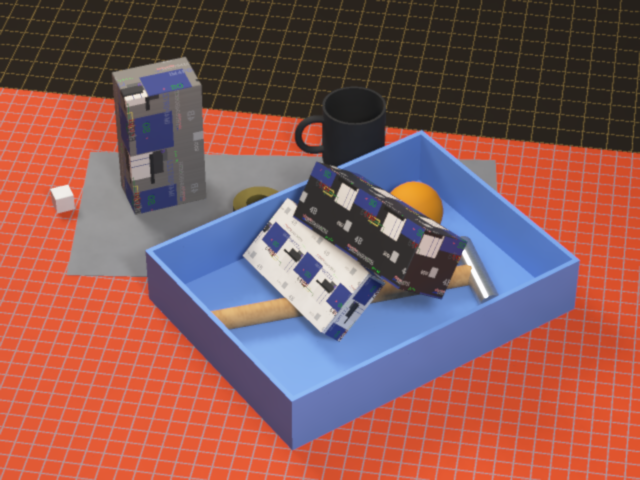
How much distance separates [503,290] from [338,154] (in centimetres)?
29.7

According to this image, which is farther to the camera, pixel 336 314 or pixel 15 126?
pixel 15 126

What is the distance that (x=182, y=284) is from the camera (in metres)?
2.266

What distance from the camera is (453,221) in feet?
8.084

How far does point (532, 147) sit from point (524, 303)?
36.1 cm

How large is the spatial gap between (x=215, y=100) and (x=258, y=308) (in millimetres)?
1864

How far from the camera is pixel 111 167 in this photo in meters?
2.550

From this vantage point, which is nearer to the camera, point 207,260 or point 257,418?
point 257,418

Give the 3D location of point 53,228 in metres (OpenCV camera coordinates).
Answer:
(-0.327, -0.014, 2.459)

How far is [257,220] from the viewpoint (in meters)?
2.389

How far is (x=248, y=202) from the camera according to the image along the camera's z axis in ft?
8.126

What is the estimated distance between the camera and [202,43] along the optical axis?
14.054 ft

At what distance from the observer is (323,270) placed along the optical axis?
2296 mm

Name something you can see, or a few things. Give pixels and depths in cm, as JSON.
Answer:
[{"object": "block", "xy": [62, 199], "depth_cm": 246.9}]

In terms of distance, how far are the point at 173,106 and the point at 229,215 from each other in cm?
15.1

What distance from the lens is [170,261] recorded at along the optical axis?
2.338 metres

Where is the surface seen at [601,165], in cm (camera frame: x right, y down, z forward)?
(35.9, -9.5, 255.5)

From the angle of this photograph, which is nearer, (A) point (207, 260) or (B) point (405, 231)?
(B) point (405, 231)
